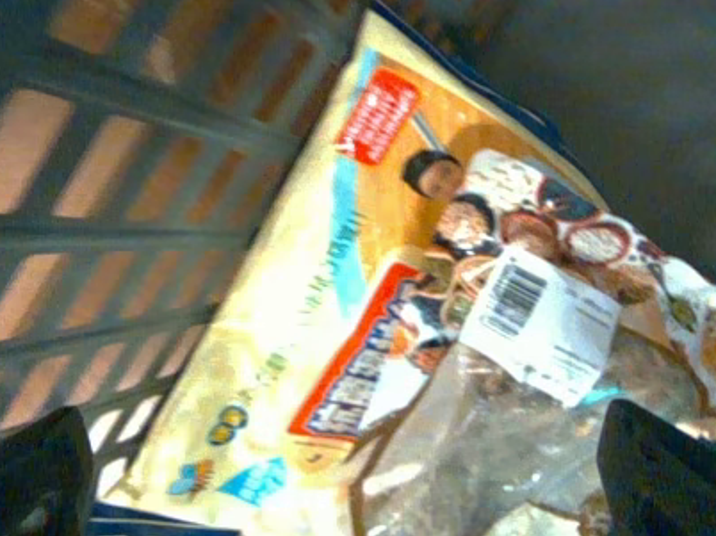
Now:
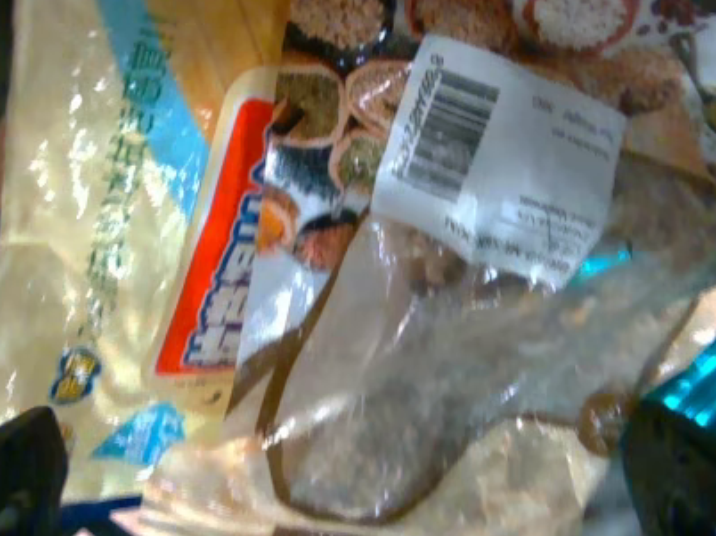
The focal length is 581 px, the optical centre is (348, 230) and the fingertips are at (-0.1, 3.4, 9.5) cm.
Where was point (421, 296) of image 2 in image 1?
[484, 398]
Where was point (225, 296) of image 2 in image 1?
[346, 383]
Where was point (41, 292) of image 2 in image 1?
[227, 363]
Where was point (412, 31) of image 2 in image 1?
[501, 242]
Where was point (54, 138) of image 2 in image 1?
[278, 270]
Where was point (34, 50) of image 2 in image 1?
[286, 223]
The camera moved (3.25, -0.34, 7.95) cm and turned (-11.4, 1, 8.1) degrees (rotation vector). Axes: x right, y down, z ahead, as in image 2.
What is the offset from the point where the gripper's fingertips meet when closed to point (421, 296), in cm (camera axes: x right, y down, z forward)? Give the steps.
Same point in image 1: (484, 398)
Lens distortion: small
Without the rotation = (484, 398) rotated by (11.4, -1, -8.1) degrees = (483, 259)
Disparity in x = 483 - 421 = 62 px
Pixels from centre = 483 - 348 = 135 px
Depth = (focal length * move right - pixels from centre * move ahead) / disparity = (581 * 3.25 - 135 * 7.95) / 62 = (1888.25 - 1073.25) / 62 = 815 / 62 = 13.1 cm
Right of the camera = (x - centre x) * depth / focal length = (421 - 348) * 13.1 / 581 = 1.6 cm
Down from the camera = (y - centre y) * depth / focal length = (296 - 230) * 13.1 / 581 = 1.5 cm
Offset = (right, down, depth) - fingertips = (1.6, 1.5, 13.1) - (-0.1, 3.4, 9.5) = (1.7, -1.9, 3.6) cm
Between the fingers? no
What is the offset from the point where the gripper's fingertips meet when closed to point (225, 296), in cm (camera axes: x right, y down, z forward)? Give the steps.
Same point in image 1: (346, 383)
Lens distortion: small
Without the rotation = (346, 383) rotated by (11.4, -1, -8.1) degrees = (349, 264)
Disparity in x = 349 - 225 = 124 px
Pixels from centre = 349 - 348 = 1 px
Depth = (focal length * move right - pixels from centre * move ahead) / disparity = (581 * 3.25 - 1 * 7.95) / 124 = (1888.25 - 7.95) / 124 = 1880.3 / 124 = 15.2 cm
Right of the camera = (x - centre x) * depth / focal length = (225 - 348) * 15.2 / 581 = -3.2 cm
Down from the camera = (y - centre y) * depth / focal length = (296 - 230) * 15.2 / 581 = 1.7 cm
Offset = (right, down, depth) - fingertips = (-3.2, 1.7, 15.2) - (-0.1, 3.4, 9.5) = (-3.1, -1.7, 5.7) cm
Between the fingers? no
